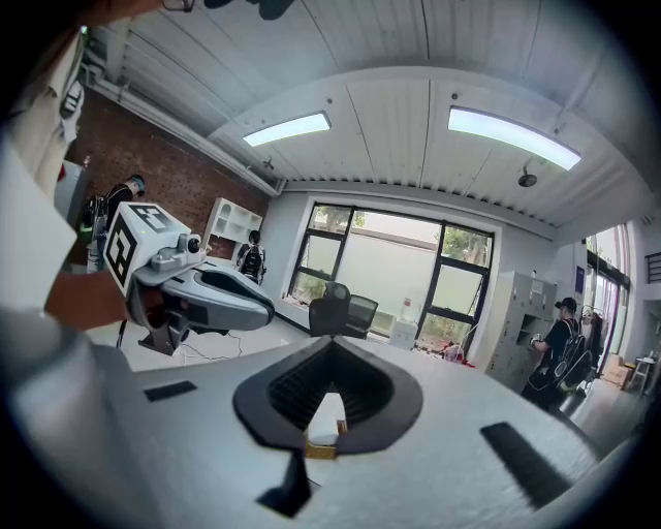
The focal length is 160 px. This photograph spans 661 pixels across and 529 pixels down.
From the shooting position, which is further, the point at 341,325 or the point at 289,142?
the point at 289,142

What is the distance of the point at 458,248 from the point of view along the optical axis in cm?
228.3

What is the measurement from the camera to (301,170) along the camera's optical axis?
2861mm

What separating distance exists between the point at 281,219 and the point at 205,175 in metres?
1.809

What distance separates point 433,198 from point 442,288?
4.908 feet

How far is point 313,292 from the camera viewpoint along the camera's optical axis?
10.581ft

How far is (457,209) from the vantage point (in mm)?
2050

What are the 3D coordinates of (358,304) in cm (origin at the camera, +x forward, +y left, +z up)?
(244.9, -42.7, -71.8)

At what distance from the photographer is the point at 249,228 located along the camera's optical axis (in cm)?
308.4

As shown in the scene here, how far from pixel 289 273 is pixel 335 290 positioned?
7.122ft

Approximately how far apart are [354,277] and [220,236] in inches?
103.50

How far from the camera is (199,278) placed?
4.92 inches

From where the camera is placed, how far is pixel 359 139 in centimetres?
170.3

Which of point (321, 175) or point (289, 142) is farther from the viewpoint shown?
point (321, 175)

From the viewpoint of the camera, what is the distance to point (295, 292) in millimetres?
3375

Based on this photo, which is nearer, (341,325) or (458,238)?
(341,325)

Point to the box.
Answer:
(320, 450)

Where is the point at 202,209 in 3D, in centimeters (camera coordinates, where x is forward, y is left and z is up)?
(230.4, 237.5, 93.0)
